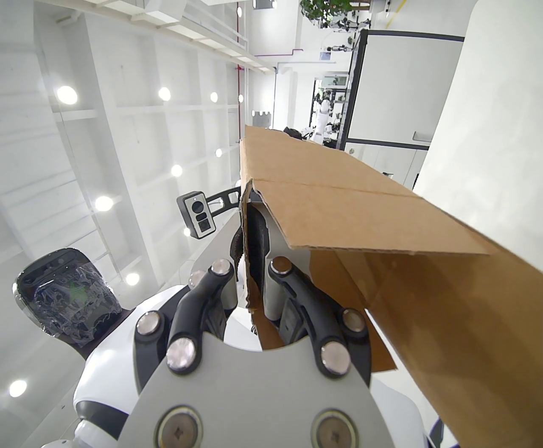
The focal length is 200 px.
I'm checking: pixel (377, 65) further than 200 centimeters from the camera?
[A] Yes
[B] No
B
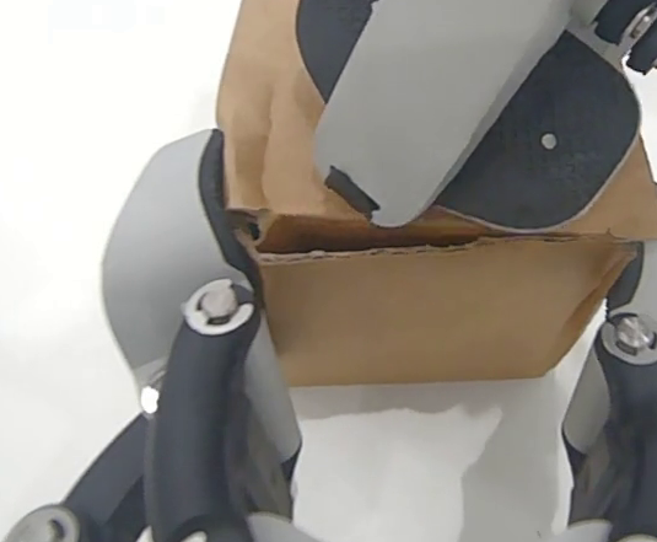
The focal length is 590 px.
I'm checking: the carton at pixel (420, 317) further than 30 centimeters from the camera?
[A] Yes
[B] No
B
